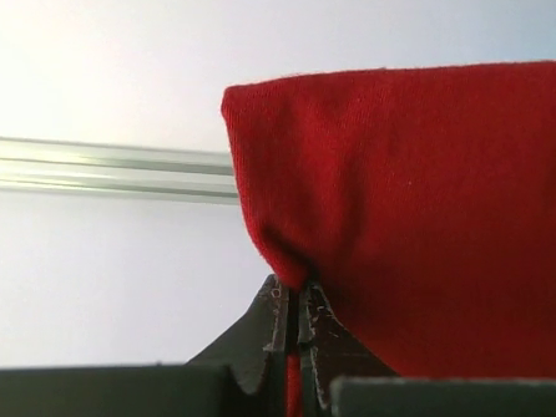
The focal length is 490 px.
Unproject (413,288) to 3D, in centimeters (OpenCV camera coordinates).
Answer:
(3.7, 2.2, 12.9)

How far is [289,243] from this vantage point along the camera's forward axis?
127mm

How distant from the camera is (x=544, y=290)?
123 millimetres

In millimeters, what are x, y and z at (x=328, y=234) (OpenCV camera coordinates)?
(13, 7, 127)

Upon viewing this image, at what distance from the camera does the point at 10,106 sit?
0.353m

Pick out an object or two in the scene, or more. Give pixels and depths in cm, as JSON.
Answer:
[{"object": "aluminium rail", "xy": [65, 166], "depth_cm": 38.9}, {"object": "red cloth", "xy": [476, 203], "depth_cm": 11.8}]

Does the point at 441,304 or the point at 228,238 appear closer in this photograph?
the point at 441,304

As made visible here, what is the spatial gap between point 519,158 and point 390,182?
0.101 ft

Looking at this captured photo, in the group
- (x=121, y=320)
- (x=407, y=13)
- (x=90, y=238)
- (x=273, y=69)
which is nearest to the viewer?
(x=407, y=13)

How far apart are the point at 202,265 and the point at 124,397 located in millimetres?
341

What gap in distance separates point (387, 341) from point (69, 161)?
0.329 meters

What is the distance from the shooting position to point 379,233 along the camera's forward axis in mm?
126

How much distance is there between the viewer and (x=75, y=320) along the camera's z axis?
1.130 ft

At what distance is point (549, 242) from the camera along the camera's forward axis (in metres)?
0.119

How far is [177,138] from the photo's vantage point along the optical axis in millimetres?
379

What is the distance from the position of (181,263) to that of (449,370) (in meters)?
0.268

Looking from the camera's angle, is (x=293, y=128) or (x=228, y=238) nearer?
(x=293, y=128)

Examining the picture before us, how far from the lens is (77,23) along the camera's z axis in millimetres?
297
